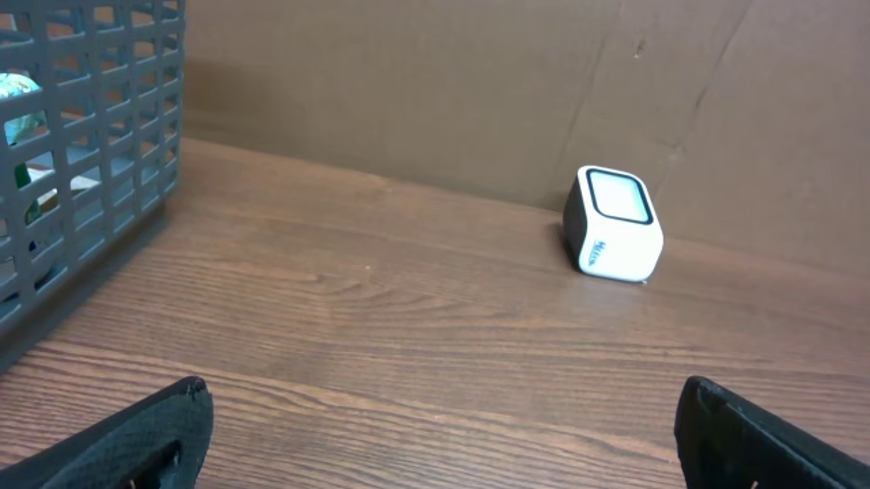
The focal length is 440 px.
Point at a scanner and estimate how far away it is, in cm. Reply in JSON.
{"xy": [616, 224], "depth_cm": 47.5}
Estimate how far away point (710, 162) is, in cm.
59.6
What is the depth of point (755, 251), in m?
0.654
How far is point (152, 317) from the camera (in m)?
0.317
